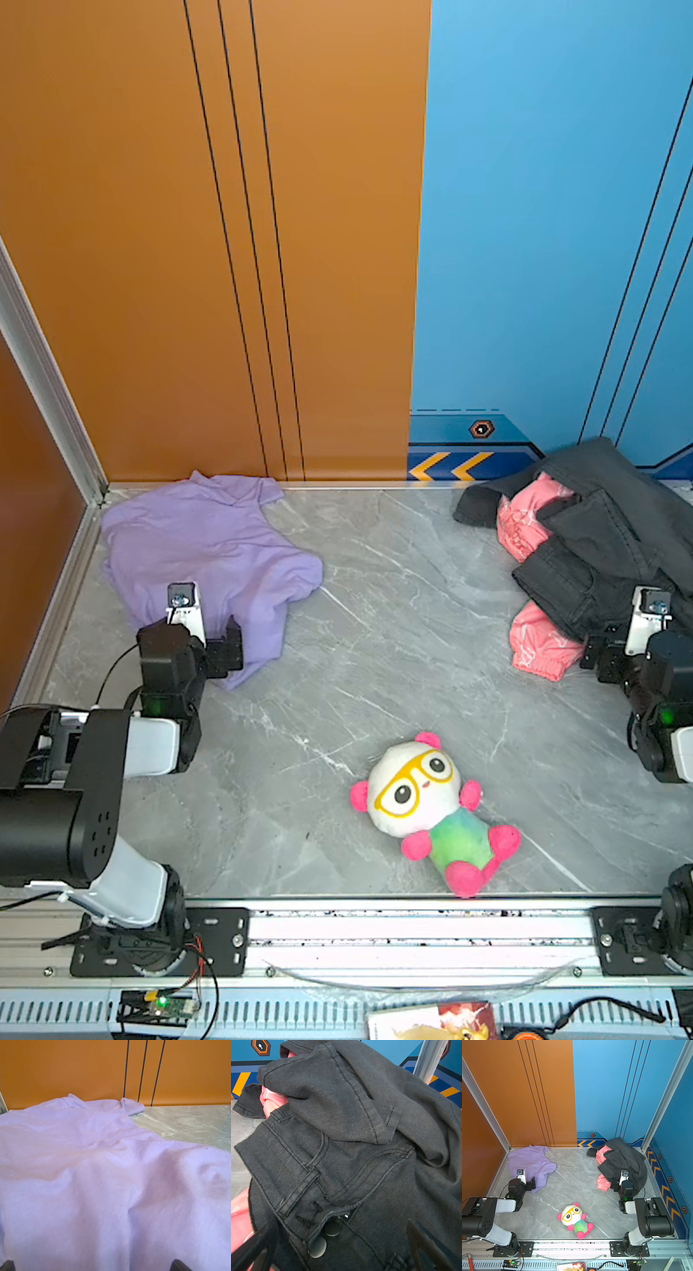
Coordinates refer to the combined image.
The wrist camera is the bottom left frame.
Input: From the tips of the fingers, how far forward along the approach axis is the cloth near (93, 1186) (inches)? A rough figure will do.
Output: Approximately 3 inches
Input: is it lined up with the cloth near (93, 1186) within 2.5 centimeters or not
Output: Yep
